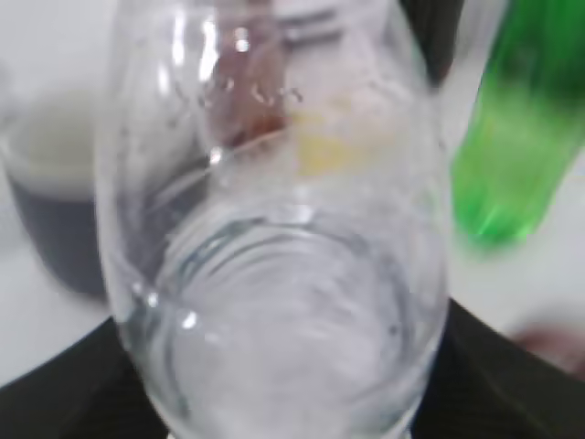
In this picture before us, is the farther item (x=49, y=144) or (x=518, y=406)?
(x=49, y=144)

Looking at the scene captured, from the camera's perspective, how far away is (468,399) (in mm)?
73

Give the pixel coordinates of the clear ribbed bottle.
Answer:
(279,230)

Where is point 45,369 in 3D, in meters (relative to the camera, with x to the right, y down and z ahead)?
(-0.040, 0.027, 0.072)

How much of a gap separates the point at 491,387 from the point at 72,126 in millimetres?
235

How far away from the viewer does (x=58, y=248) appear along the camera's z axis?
0.733ft

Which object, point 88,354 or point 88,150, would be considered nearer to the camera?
point 88,354

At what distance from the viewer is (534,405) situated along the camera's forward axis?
6.1 cm

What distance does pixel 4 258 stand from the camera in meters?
0.268

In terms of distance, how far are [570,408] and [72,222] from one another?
0.208m

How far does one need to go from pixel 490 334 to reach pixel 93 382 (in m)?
0.068

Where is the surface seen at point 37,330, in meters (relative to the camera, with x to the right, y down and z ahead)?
(-0.135, 0.067, 0.237)

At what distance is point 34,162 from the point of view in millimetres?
214

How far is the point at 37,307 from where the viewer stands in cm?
24.7

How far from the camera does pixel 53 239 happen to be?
0.219 metres

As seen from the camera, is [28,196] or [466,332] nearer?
[466,332]

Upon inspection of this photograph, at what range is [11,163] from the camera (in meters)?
0.207
